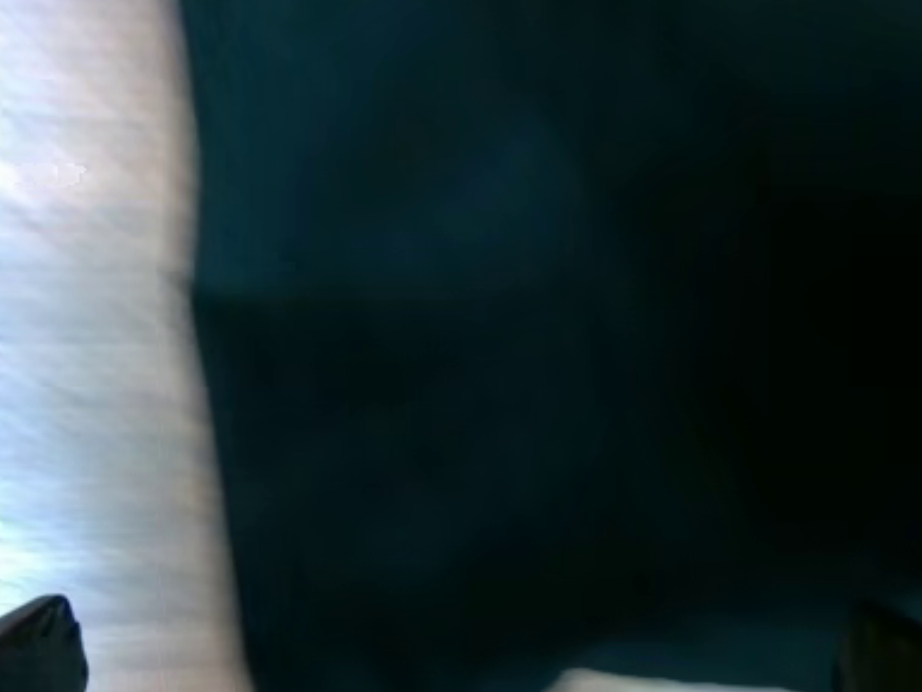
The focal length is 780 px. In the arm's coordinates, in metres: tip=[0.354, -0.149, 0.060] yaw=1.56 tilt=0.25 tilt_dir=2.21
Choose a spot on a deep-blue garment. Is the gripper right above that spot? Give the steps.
Deep-blue garment: at (699, 205)
Going straight down, the gripper lands at: (394, 422)
Error right in the image ~ 0.063 m
Error up in the image ~ 0.044 m
Image right, in the arm's axes = (cos(yaw), sin(yaw)) = (cos(1.56), sin(1.56)) = (0.011, 1.000)
Image up, in the arm's axes = (-sin(yaw), cos(yaw)) = (-1.000, 0.011)
Move = error right * image right + error up * image up = 0.063 * (0.011, 1.000) + 0.044 * (-1.000, 0.011) = (-0.043, 0.063) m
Target = tip + move = (0.354, -0.149) + (-0.043, 0.063) = (0.311, -0.086) m
Length of the move = sqrt((-0.043)**2 + 0.063**2) = 0.076 m
Lined up (within 0.02 m)? 0.076 >= 0.02, so no
